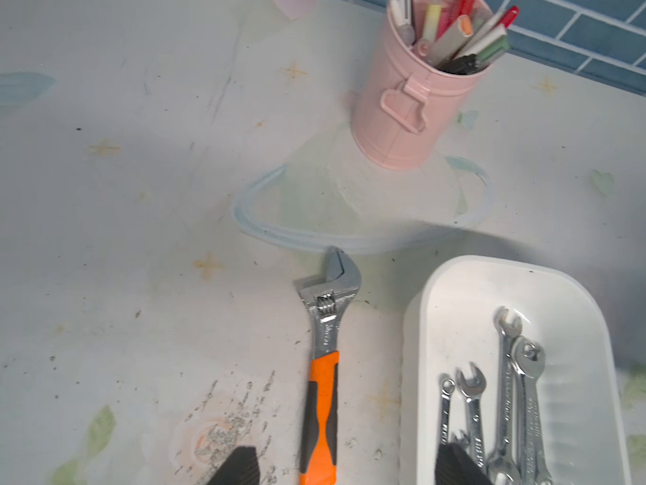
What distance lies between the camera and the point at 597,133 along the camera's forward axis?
0.406 m

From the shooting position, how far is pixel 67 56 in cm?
33.0

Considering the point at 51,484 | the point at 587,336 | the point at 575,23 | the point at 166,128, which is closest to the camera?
the point at 51,484

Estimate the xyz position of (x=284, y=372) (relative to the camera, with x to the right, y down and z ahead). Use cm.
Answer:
(-3.1, 10.1, 26.1)

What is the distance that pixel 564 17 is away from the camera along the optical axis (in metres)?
0.394

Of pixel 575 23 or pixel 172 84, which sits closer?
pixel 172 84

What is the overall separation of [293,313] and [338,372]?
0.060m

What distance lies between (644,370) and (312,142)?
416 millimetres

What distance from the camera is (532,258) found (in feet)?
1.073

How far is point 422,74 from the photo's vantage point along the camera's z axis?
237 mm

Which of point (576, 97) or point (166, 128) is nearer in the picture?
point (166, 128)

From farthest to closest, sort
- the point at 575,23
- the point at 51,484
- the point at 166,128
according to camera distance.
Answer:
the point at 575,23 → the point at 166,128 → the point at 51,484

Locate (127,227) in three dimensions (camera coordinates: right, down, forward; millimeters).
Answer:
(-163, -10, 284)

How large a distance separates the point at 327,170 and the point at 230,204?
0.321 ft

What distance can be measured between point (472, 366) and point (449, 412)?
4.5cm

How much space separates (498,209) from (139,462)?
1.273 ft

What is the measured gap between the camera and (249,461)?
0.278ft

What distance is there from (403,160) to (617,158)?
315 mm

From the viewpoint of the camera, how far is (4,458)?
225mm

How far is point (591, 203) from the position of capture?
1.198 ft

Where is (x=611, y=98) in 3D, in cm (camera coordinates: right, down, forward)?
(40.8, -19.0, 43.3)

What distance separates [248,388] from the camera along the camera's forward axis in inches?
10.01

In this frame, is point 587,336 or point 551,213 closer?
point 587,336
